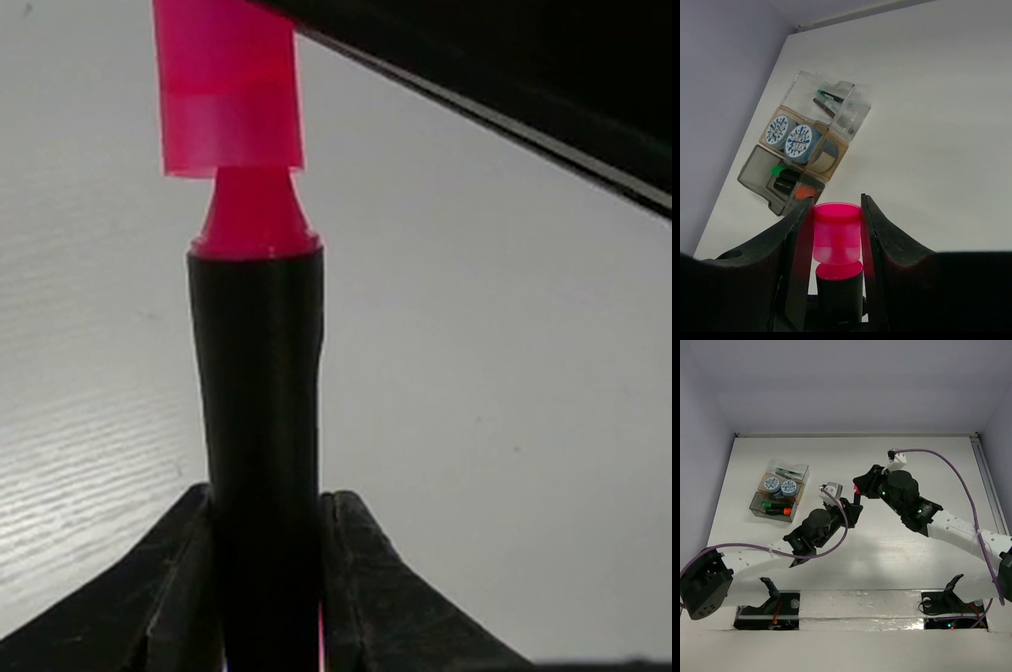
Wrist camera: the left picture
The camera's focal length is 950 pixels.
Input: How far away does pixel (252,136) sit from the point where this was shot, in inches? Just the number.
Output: 4.5
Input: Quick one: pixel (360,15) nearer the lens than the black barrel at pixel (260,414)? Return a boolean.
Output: true
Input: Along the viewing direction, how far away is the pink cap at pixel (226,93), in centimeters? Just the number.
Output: 11.1
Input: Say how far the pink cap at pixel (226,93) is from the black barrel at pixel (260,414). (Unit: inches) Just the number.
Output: 1.5
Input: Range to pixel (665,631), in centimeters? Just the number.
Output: 42.2
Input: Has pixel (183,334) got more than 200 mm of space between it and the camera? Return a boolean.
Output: true
